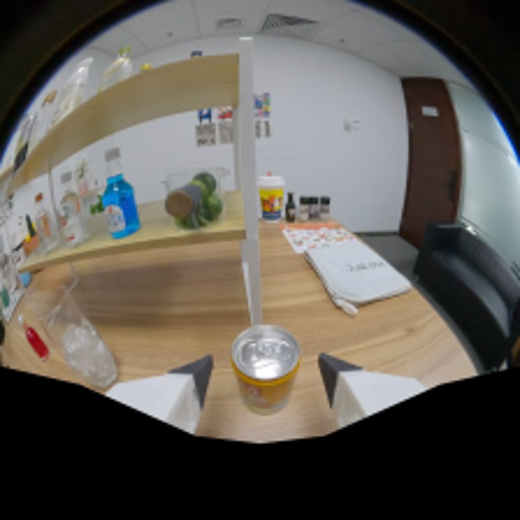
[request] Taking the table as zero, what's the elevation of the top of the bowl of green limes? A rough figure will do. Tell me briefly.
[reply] Its top is 213 millimeters up.
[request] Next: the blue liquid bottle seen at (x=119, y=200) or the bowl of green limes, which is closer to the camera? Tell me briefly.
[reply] That's the bowl of green limes.
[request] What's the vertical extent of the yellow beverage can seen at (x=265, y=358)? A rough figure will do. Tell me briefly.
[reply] It stands 96 millimeters high.
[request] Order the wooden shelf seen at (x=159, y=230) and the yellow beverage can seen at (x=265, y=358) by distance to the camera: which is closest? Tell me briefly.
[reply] The yellow beverage can is nearer.
